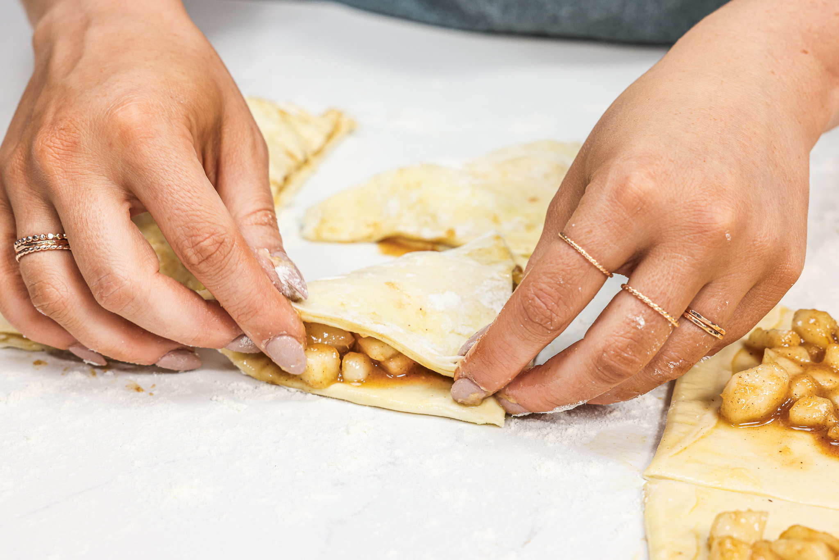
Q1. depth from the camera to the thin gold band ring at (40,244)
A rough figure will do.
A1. approx. 268 mm

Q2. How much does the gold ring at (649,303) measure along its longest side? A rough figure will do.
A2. approx. 19 mm

